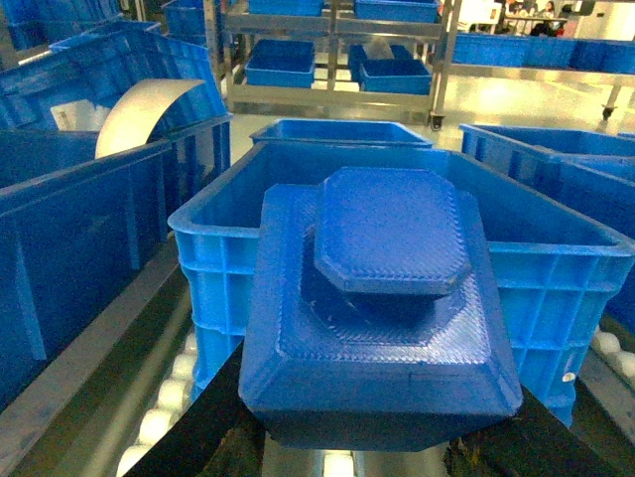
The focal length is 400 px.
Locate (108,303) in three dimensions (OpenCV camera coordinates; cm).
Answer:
(-25.9, 6.5, 47.4)

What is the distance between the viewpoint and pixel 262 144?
62.0cm

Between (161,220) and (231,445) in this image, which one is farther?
(161,220)

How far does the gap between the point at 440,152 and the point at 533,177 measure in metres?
0.183

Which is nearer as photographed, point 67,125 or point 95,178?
point 95,178

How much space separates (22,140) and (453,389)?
2.453ft

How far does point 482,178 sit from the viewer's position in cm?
52.2

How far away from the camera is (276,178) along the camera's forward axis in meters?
0.665

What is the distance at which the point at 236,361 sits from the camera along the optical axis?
7.2 centimetres

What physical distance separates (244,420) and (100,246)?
0.454 metres

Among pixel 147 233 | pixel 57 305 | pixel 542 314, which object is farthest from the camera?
pixel 147 233

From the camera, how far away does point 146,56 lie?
0.648 metres

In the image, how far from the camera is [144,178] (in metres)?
0.545

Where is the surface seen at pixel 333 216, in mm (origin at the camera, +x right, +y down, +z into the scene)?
(1, -5, 65)

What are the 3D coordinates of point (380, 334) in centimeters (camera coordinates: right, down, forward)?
(0.8, 1.3, 6.2)

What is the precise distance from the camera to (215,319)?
0.927ft

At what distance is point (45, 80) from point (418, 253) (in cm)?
77.0

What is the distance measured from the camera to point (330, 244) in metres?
0.060

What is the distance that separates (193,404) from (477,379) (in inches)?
1.81

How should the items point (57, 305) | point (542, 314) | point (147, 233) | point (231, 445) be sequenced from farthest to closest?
1. point (147, 233)
2. point (57, 305)
3. point (542, 314)
4. point (231, 445)

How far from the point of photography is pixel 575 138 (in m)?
1.068

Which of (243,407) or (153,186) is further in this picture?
(153,186)
